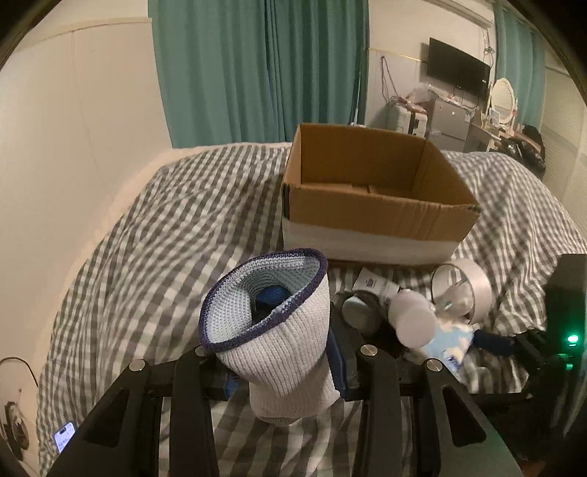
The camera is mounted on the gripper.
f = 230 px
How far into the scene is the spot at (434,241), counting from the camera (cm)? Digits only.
20.9
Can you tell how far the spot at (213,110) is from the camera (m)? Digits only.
1.019
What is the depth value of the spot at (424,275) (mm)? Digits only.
256
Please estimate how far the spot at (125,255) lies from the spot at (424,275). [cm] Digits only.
39.6
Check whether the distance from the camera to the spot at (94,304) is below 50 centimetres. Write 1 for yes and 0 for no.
1
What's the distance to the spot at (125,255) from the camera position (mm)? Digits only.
248
